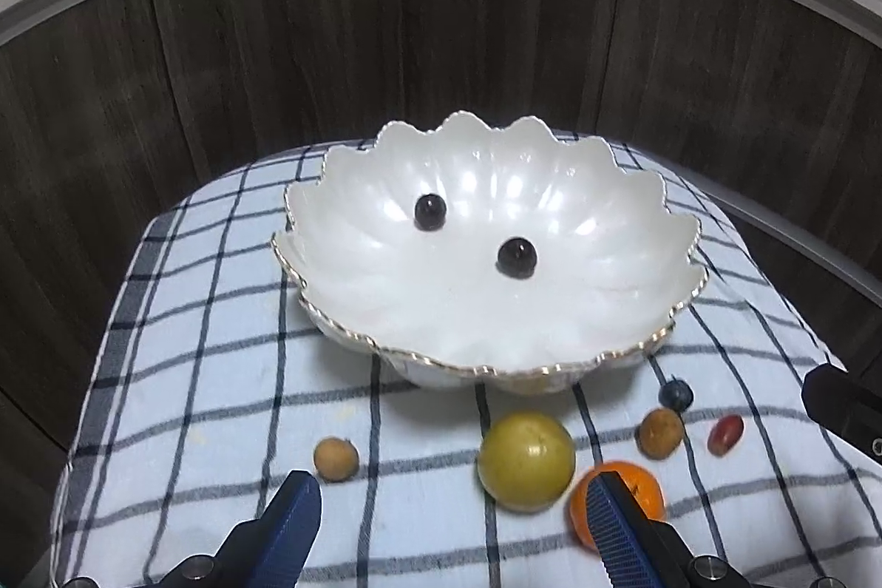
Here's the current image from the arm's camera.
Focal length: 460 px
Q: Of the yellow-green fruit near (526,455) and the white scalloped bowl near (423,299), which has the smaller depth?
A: The yellow-green fruit
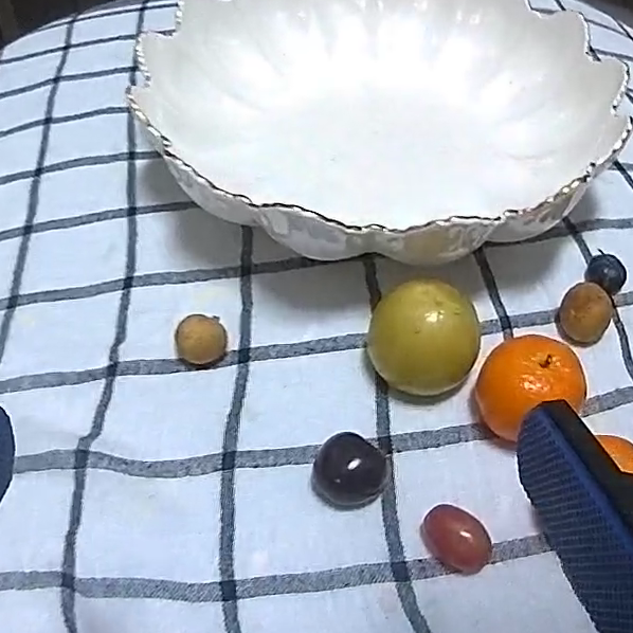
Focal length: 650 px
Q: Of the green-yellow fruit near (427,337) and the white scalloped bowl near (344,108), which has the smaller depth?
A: The green-yellow fruit
